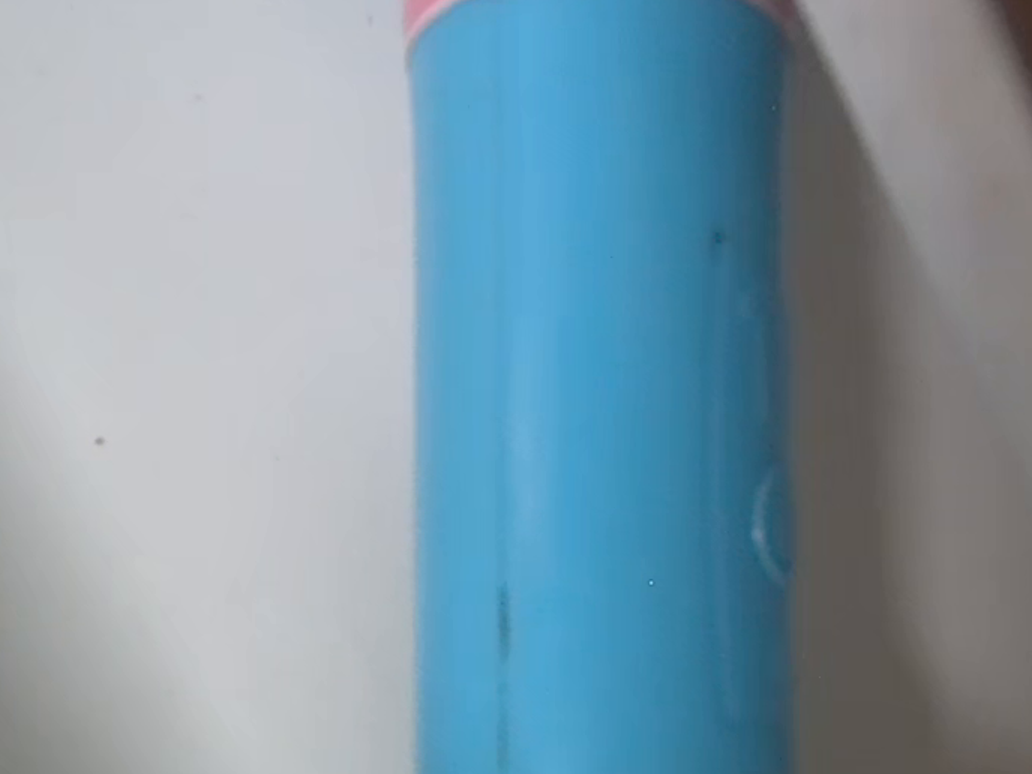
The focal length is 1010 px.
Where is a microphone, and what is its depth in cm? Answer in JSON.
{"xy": [600, 530], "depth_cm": 7.6}
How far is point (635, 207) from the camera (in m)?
0.077
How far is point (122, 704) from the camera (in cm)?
12.4
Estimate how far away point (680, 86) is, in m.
0.078
